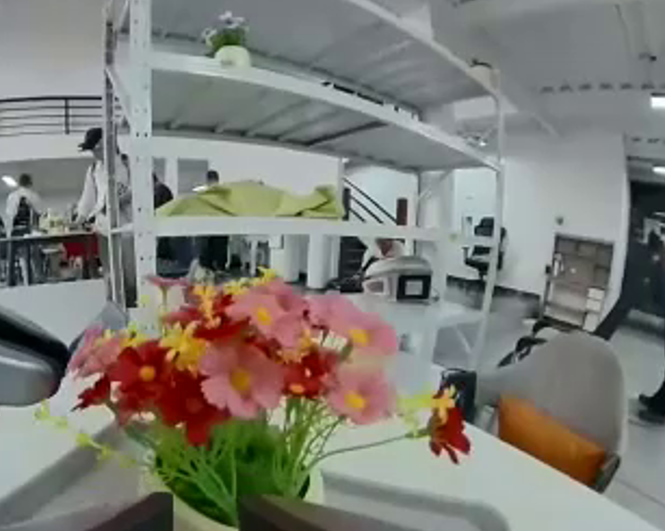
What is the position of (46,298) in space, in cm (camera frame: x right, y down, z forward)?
(-183.1, 13.4, 159.4)

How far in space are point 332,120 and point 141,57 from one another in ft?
2.692

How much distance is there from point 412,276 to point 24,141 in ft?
23.758

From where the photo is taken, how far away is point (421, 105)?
2.342 m

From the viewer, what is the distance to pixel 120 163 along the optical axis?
1.157 m

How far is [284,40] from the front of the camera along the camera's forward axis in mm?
1466

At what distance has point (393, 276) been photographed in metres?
1.947

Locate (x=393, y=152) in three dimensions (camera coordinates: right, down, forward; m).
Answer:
(0.340, -0.601, 1.889)

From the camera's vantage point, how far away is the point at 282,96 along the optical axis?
3.481ft

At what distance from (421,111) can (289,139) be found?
3.903 feet

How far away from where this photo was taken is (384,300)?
1.992 meters

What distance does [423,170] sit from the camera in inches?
93.77

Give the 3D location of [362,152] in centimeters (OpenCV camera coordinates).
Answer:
(18.5, -62.0, 193.4)

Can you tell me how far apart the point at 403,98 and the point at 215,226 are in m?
1.881

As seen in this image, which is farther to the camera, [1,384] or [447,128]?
[447,128]

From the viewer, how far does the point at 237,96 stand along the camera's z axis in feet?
3.372

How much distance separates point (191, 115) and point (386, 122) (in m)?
0.736

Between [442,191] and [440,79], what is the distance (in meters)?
0.742

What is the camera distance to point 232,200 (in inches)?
43.11
